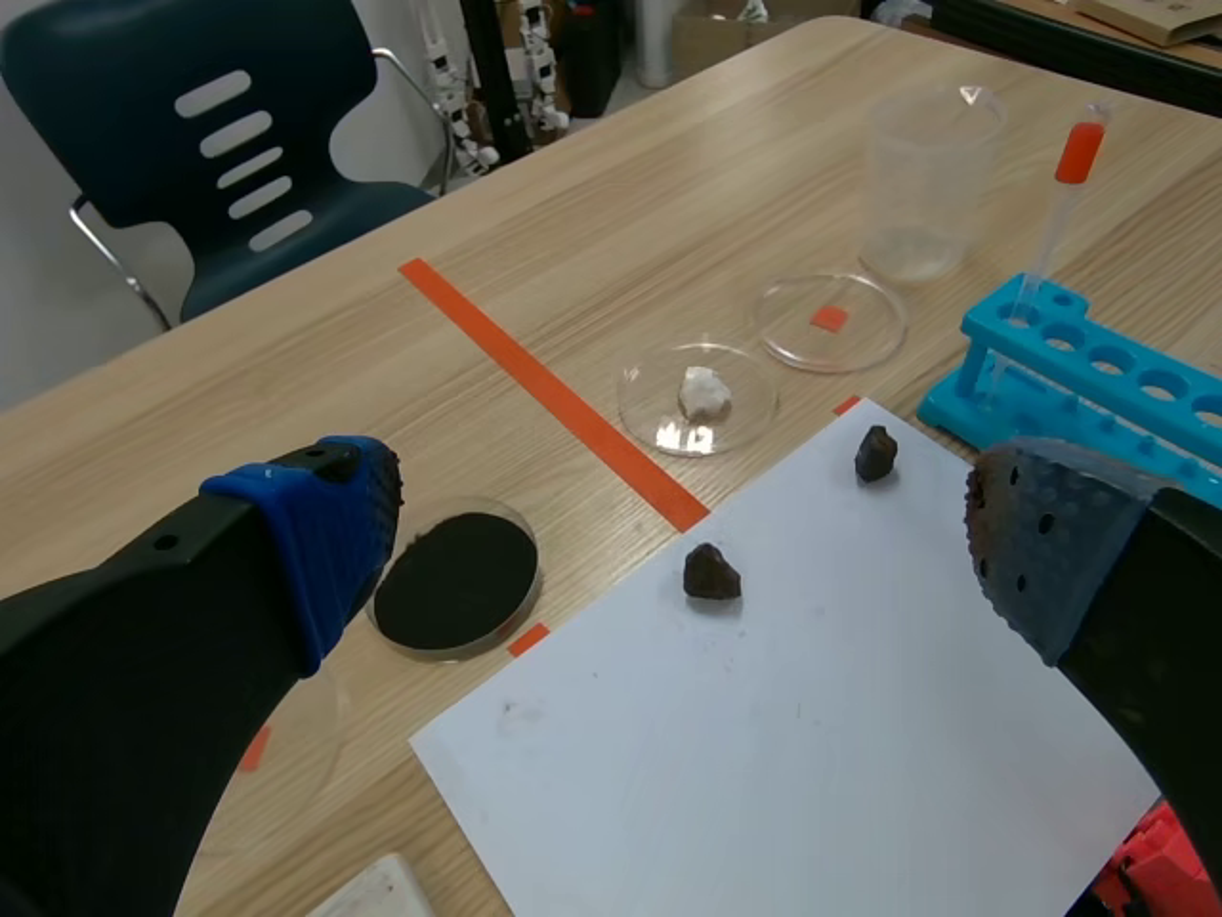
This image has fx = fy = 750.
Edge to edge, the dark rock seen at [711, 577] spans 2 cm.
The range from the camera to the dark rock seen at [711, 577] is 34 cm.
